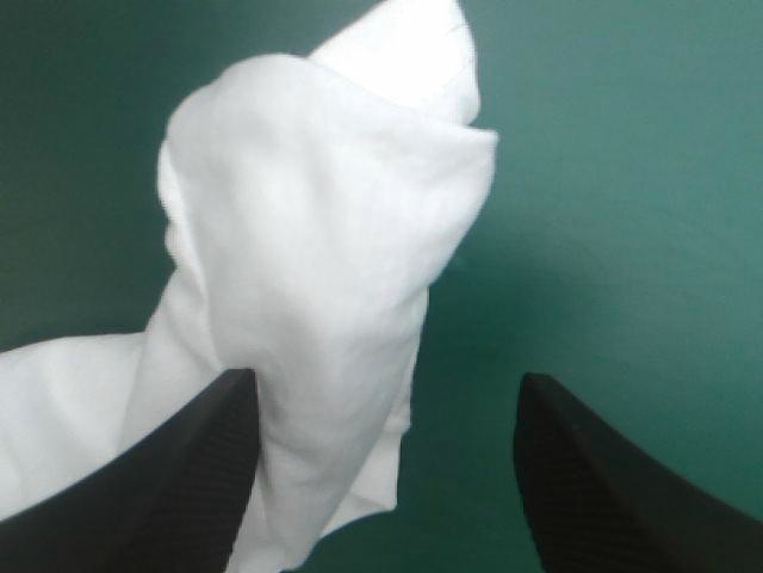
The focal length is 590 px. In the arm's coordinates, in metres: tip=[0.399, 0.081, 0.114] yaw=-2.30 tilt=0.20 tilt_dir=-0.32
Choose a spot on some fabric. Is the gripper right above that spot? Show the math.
Fabric: at (327, 176)
Going straight down, the gripper lands at: (386, 413)
Error right in the image ≈ -0.011 m
Error up in the image ≈ 0.049 m
Image right, in the arm's axes = (cos(yaw), sin(yaw)) = (cos(-2.30), sin(-2.30)) = (-0.666, -0.746)
Image up, in the arm's axes = (-sin(yaw), cos(yaw)) = (0.746, -0.666)
Move = error right · image right + error up · image up = -0.011 · (-0.666, -0.746) + 0.049 · (0.746, -0.666) = (0.044, -0.024) m
Target = tip + move = (0.399, 0.081) + (0.044, -0.024) = (0.443, 0.057) m
Length of the move = √(0.044² + (-0.024)²) = 0.050 m
Lined up (within 0.02 m)? 0.050 ≥ 0.02, so no
